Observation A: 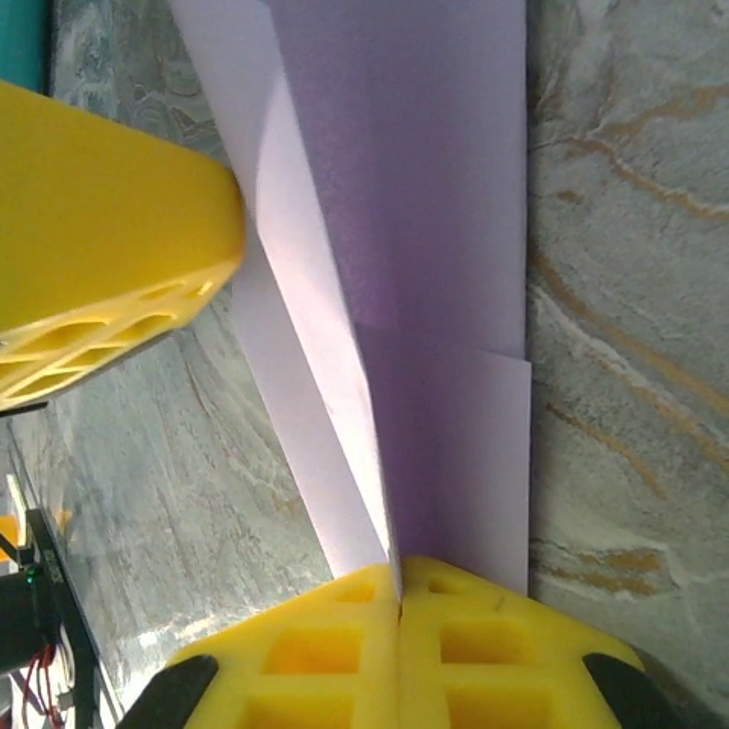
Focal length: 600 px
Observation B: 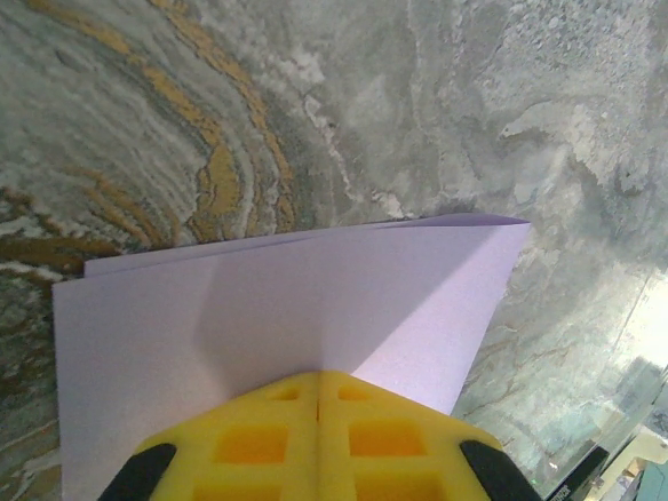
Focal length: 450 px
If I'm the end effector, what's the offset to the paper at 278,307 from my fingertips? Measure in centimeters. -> 0.6 left, 2.7 up, 0.6 back
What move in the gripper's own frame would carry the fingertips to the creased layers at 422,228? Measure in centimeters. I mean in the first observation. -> 0.3 right, 5.2 up, 2.0 forward
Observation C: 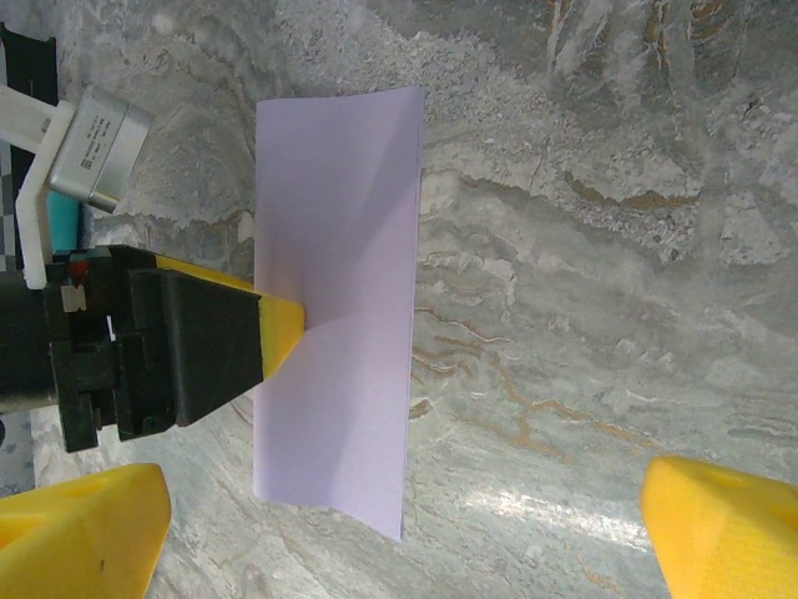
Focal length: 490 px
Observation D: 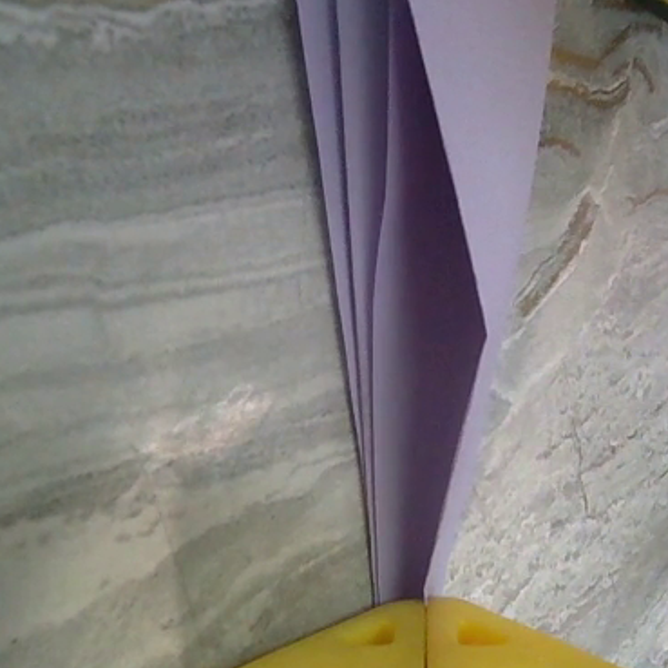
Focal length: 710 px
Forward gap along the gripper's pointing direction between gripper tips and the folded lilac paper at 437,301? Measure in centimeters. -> 1.3
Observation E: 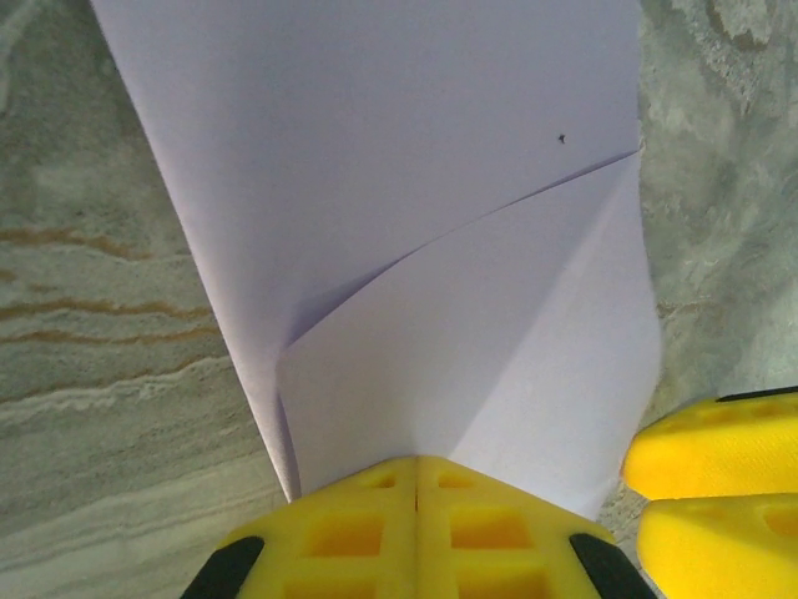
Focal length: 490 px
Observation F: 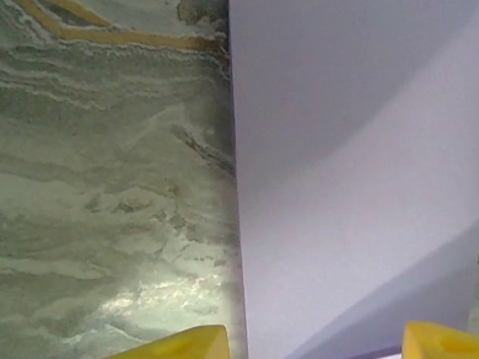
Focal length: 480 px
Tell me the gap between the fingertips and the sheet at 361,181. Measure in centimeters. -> 5.5
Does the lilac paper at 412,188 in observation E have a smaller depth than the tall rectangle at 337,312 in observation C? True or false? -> true
